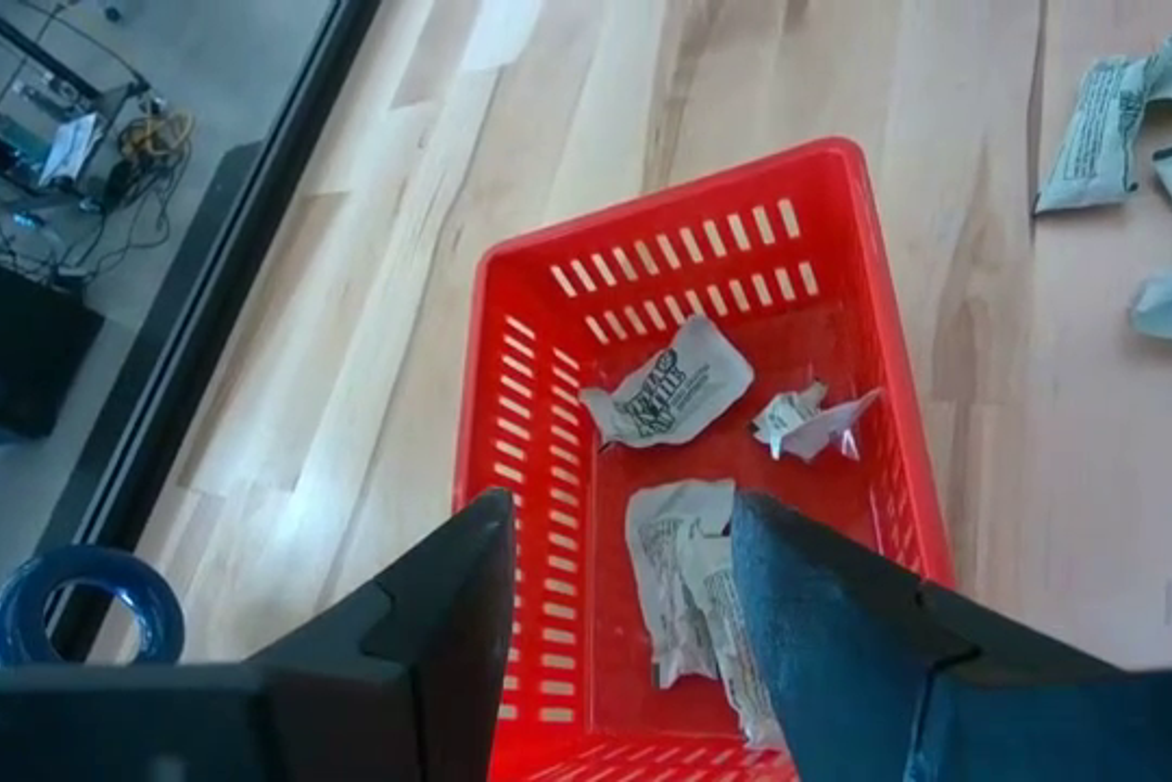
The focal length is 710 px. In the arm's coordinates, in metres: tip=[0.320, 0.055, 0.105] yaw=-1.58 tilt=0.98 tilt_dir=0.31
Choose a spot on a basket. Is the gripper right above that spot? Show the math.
Basket: pixel (545, 435)
Where the gripper would land: (766, 651)
Gap right in the picture ≈ -0.052 m
Gap up in the picture ≈ 0.065 m
Picture right, in the arm's axes = (cos(yaw), sin(yaw)) = (cos(-1.58), sin(-1.58)) = (-0.009, -1.000)
Picture up, in the arm's axes = (-sin(yaw), cos(yaw)) = (1.000, -0.009)
Move = gap right × picture right + gap up × picture up = -0.052 × (-0.009, -1.000) + 0.065 × (1.000, -0.009) = (0.065, 0.051) m
New position = tip + move = (0.320, 0.055) + (0.065, 0.051) = (0.385, 0.106) m
Distance to move = √(0.065² + 0.051²) = 0.083 m
Lined up (within 0.02 m)? 0.083 ≥ 0.02, so no
